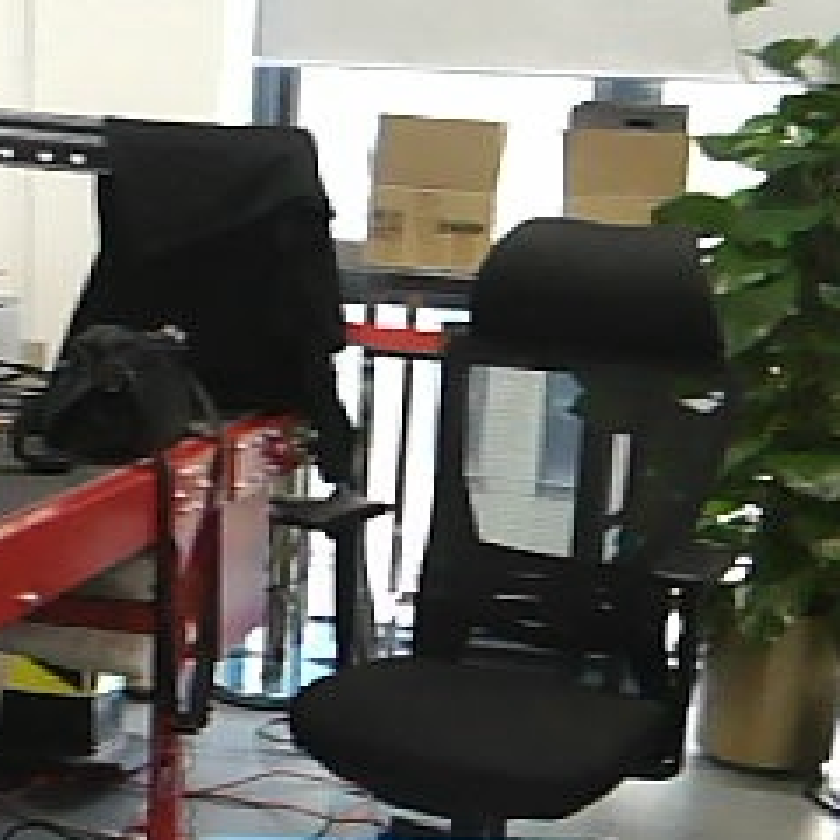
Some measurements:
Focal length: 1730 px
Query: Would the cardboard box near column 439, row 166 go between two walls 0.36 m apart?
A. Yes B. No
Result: A. Yes
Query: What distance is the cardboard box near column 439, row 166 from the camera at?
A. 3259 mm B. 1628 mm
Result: A. 3259 mm
